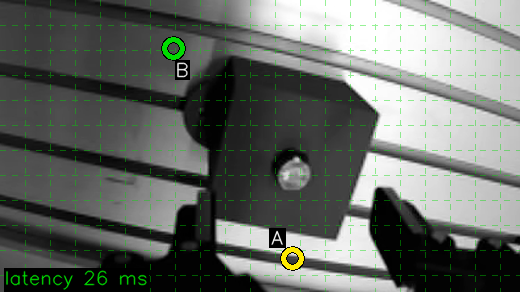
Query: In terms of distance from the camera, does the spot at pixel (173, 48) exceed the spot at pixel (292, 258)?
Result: no
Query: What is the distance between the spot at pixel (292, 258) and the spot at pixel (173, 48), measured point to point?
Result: 18 cm
